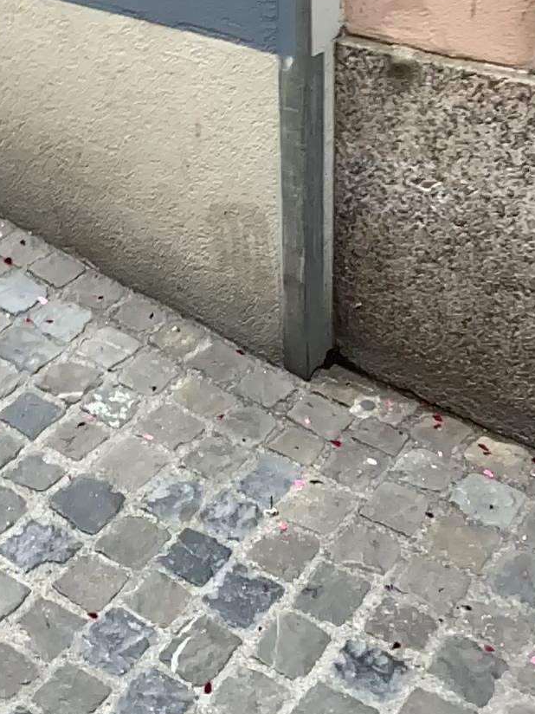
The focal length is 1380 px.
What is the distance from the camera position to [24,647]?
6.39 ft

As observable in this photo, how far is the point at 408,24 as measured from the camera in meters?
2.10

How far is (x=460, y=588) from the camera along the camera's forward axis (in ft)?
6.81

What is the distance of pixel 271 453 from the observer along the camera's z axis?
229 cm

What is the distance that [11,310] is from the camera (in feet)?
8.23

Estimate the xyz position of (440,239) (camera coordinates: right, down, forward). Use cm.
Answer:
(28, -19, 223)

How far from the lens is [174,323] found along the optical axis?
2.52 m

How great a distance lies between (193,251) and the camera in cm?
246

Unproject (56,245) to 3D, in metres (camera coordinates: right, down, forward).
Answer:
(-0.41, -0.21, 2.66)

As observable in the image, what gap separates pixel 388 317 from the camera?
236 cm

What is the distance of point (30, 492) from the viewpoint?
2.18m
